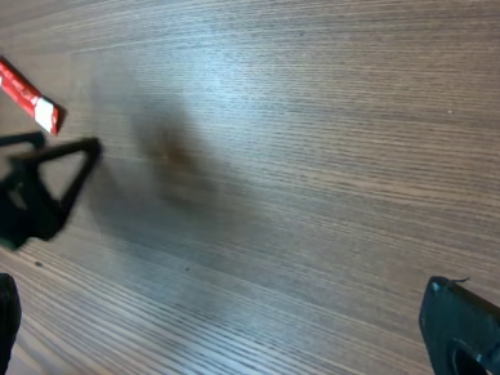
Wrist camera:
L/R offset to the red stick packet = 192 millimeters left.
depth of the red stick packet = 453 millimeters.
